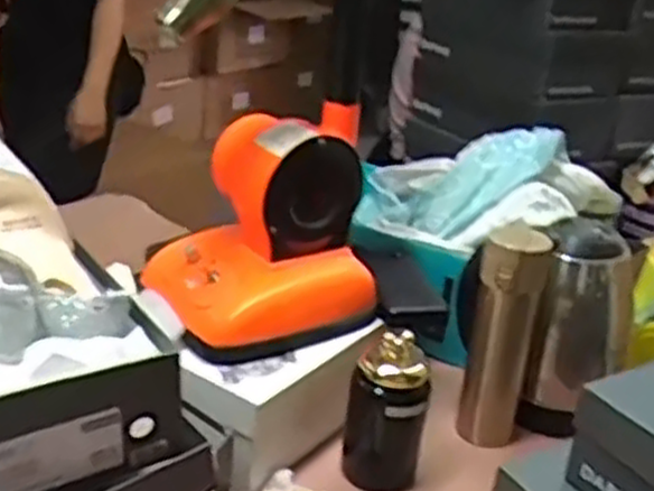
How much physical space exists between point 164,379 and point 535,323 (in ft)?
1.551

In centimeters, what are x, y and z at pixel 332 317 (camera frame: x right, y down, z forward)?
(0.5, 7.4, 91.4)

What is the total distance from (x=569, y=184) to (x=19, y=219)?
0.680m

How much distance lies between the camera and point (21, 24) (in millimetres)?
1900

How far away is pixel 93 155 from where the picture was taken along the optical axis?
78.02 inches

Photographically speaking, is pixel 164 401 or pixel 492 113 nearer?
pixel 164 401

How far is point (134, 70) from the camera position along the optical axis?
6.798ft

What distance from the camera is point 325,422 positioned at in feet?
2.920

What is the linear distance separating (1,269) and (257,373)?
258 mm

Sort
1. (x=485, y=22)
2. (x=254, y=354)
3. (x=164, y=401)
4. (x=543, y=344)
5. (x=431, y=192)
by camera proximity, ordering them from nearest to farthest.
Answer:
(x=164, y=401)
(x=254, y=354)
(x=543, y=344)
(x=431, y=192)
(x=485, y=22)

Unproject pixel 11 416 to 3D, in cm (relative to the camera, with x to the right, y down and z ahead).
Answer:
(-21.4, 11.6, 59.4)

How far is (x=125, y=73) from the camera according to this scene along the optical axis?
2.023 meters

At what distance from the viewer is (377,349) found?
0.839 meters

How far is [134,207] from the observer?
1.444m

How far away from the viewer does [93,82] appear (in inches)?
74.31

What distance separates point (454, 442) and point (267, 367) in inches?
9.31

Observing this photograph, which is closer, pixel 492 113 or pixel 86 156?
pixel 492 113

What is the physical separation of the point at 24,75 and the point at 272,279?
1274 millimetres

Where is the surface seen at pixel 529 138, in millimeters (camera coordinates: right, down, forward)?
(254, -135, 1126)

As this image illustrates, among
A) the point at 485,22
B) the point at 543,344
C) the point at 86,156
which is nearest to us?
the point at 543,344

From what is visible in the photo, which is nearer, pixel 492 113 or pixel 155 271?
pixel 155 271

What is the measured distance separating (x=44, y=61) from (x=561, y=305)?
4.389 ft

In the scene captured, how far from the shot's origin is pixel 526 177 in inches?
42.80
